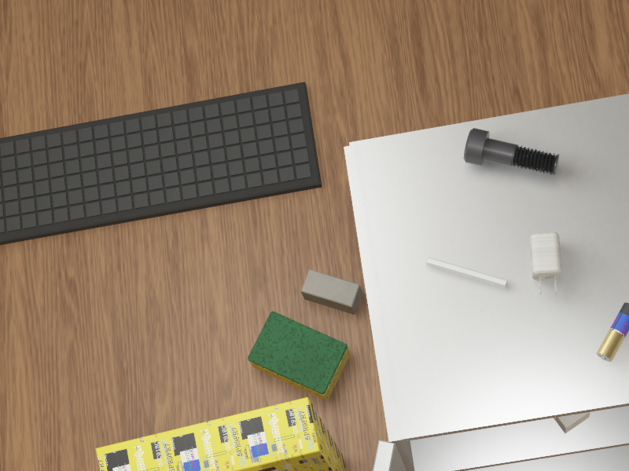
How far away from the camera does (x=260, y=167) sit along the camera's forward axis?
177.9 centimetres

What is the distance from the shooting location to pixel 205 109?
1.81 meters

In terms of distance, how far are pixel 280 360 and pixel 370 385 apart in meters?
0.10

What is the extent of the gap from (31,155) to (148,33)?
0.672 feet

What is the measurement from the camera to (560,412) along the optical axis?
50.37 inches

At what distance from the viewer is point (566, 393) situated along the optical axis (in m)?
1.28

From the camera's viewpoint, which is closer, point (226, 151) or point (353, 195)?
point (353, 195)

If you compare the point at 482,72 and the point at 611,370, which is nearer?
the point at 611,370

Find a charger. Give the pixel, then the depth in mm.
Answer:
(546, 257), 1296 mm

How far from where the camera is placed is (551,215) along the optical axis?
133.4 cm

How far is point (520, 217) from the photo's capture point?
1.34 metres

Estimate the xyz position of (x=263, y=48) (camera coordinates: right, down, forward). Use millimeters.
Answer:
(-60, -223, 1842)

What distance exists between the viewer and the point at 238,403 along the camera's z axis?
5.607 ft

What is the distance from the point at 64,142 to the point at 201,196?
0.594 feet

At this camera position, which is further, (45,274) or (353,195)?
(45,274)

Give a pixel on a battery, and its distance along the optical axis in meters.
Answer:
(615, 334), 1.280 meters

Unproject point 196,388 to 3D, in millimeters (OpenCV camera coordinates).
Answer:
(-131, 171, 1720)

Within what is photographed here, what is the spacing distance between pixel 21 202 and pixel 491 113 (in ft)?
1.81

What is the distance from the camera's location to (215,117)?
1.80 meters
